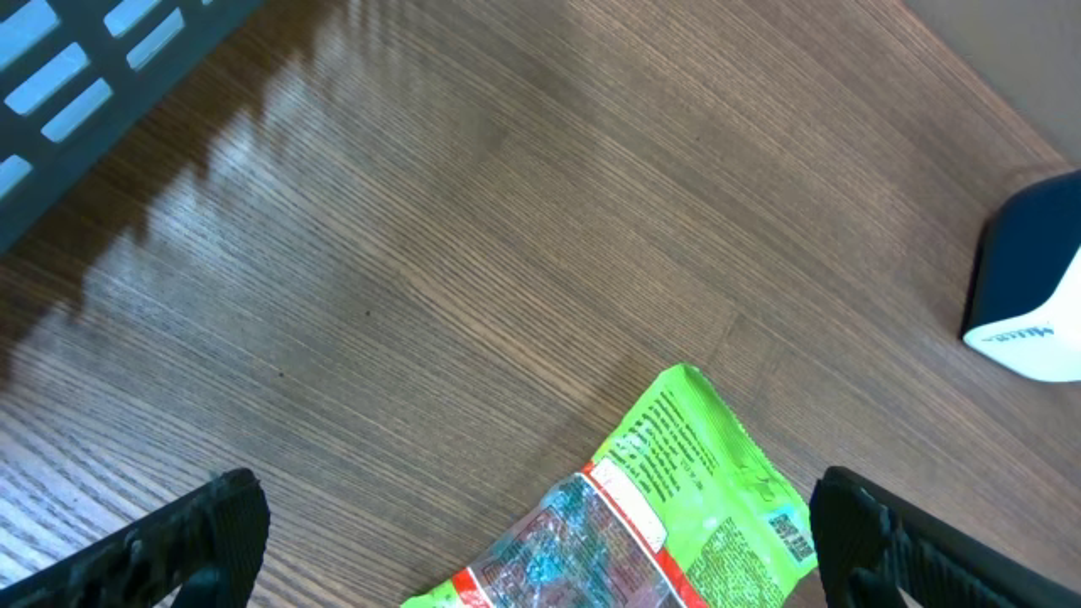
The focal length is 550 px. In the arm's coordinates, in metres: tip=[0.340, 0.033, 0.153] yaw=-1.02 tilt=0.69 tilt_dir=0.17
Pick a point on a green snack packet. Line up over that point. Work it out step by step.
Green snack packet: pixel (669, 529)
Going straight down, the gripper lands at: (431, 439)
Gap right in the picture ≈ 0.110 m
Gap up in the picture ≈ -0.041 m
Picture right, in the arm's axes = (cos(yaw), sin(yaw)) = (cos(-1.02), sin(-1.02)) = (0.523, -0.852)
Picture up, in the arm's axes = (-sin(yaw), cos(yaw)) = (0.852, 0.523)
Move = gap right × picture right + gap up × picture up = 0.110 × (0.523, -0.852) + (-0.041) × (0.852, 0.523) = (0.023, -0.115) m
New position = tip + move = (0.340, 0.033) + (0.023, -0.115) = (0.363, -0.082) m
Length of the move = √(0.023² + (-0.115)²) = 0.117 m
Lined up before the move (within 0.02 m)? 0.117 ≥ 0.02, so no
